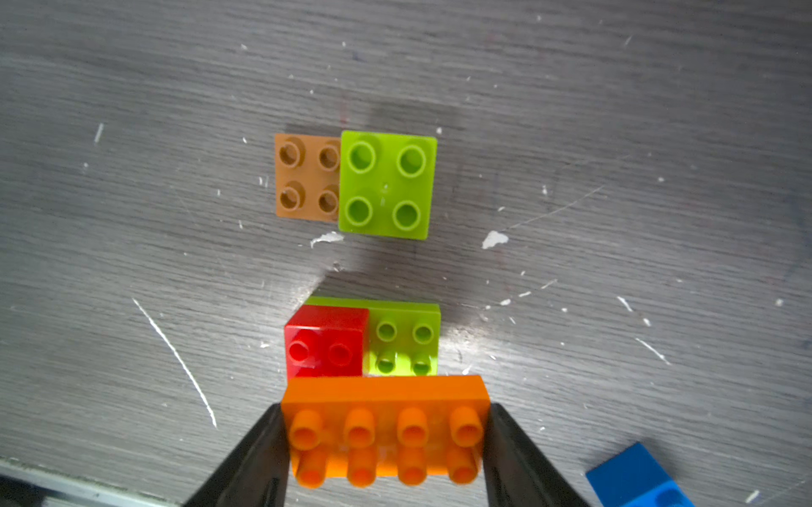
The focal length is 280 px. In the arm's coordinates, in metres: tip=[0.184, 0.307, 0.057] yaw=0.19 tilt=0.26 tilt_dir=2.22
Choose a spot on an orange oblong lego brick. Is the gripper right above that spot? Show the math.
Orange oblong lego brick: pixel (383, 432)
Going straight down, the gripper lands at: (397, 416)
Gap right in the picture: about -0.004 m
Gap up in the picture: about 0.002 m
Picture right, in the arm's axes = (cos(yaw), sin(yaw)) = (cos(0.19), sin(0.19)) = (0.982, 0.189)
Picture up, in the arm's axes = (-sin(yaw), cos(yaw)) = (-0.189, 0.982)
Move = gap right * picture right + gap up * picture up = -0.004 * (0.982, 0.189) + 0.002 * (-0.189, 0.982) = (-0.004, 0.001) m
Goal = tip + move = (0.184, 0.307) + (-0.004, 0.001) = (0.180, 0.308) m
Length of the move = sqrt((-0.004)^2 + 0.001^2) = 0.004 m
Lined up (within 0.02 m)? 0.004 < 0.02, so yes
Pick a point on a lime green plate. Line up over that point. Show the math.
Lime green plate: pixel (404, 339)
Going straight down, the gripper lands at: (397, 416)
Gap right in the picture: about -0.001 m
Gap up in the picture: about 0.010 m
Picture right, in the arm's axes = (cos(yaw), sin(yaw)) = (cos(0.19), sin(0.19)) = (0.982, 0.189)
Picture up, in the arm's axes = (-sin(yaw), cos(yaw)) = (-0.189, 0.982)
Move = gap right * picture right + gap up * picture up = -0.001 * (0.982, 0.189) + 0.010 * (-0.189, 0.982) = (-0.003, 0.010) m
Goal = tip + move = (0.184, 0.307) + (-0.003, 0.010) = (0.181, 0.317) m
Length of the move = sqrt((-0.003)^2 + 0.010^2) = 0.010 m
Lined up already (within 0.02 m)? 0.010 < 0.02, so yes
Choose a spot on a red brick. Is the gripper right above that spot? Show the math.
Red brick: pixel (324, 341)
Going straight down, the gripper lands at: (397, 416)
Gap right in the picture: about -0.031 m
Gap up in the picture: about 0.016 m
Picture right, in the arm's axes = (cos(yaw), sin(yaw)) = (cos(0.19), sin(0.19)) = (0.982, 0.189)
Picture up, in the arm's axes = (-sin(yaw), cos(yaw)) = (-0.189, 0.982)
Move = gap right * picture right + gap up * picture up = -0.031 * (0.982, 0.189) + 0.016 * (-0.189, 0.982) = (-0.033, 0.010) m
Goal = tip + move = (0.184, 0.307) + (-0.033, 0.010) = (0.151, 0.317) m
Length of the move = sqrt((-0.033)^2 + 0.010^2) = 0.034 m
Lined up (within 0.02 m)? 0.034 >= 0.02, so no
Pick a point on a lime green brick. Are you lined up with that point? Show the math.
Lime green brick: pixel (385, 184)
Going straight down, the gripper lands at: (397, 416)
Gap right in the picture: about -0.007 m
Gap up in the picture: about 0.071 m
Picture right, in the arm's axes = (cos(yaw), sin(yaw)) = (cos(0.19), sin(0.19)) = (0.982, 0.189)
Picture up, in the arm's axes = (-sin(yaw), cos(yaw)) = (-0.189, 0.982)
Move = gap right * picture right + gap up * picture up = -0.007 * (0.982, 0.189) + 0.071 * (-0.189, 0.982) = (-0.020, 0.068) m
Goal = tip + move = (0.184, 0.307) + (-0.020, 0.068) = (0.164, 0.375) m
Length of the move = sqrt((-0.020)^2 + 0.068^2) = 0.071 m
Lined up (within 0.02 m)? 0.071 >= 0.02, so no
